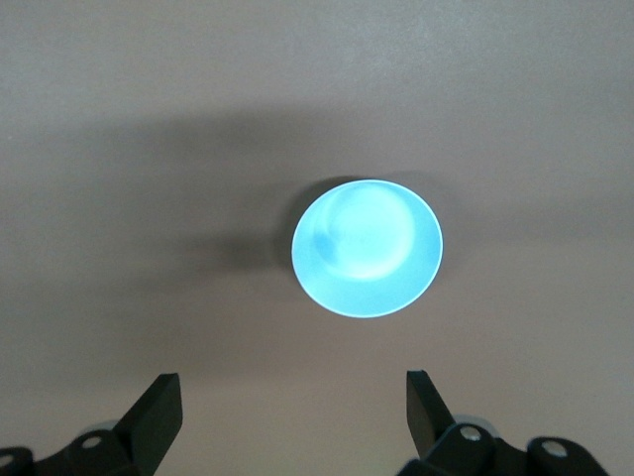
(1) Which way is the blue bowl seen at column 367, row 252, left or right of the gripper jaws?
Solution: right
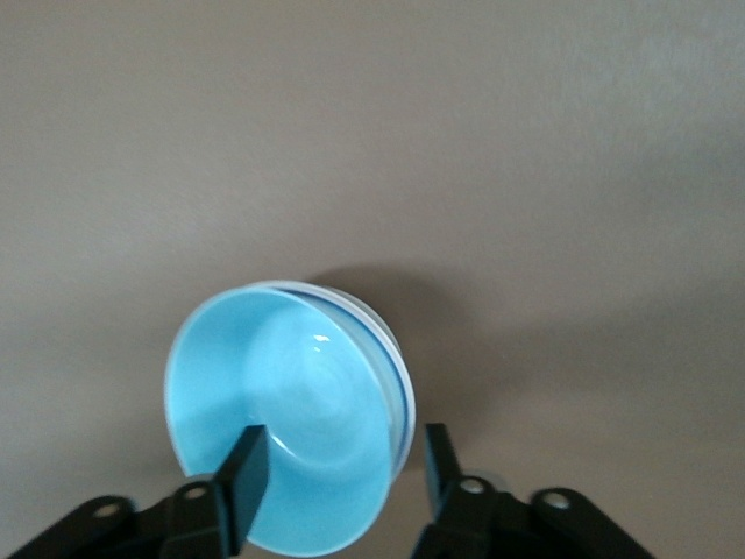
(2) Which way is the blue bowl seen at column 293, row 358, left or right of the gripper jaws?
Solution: left
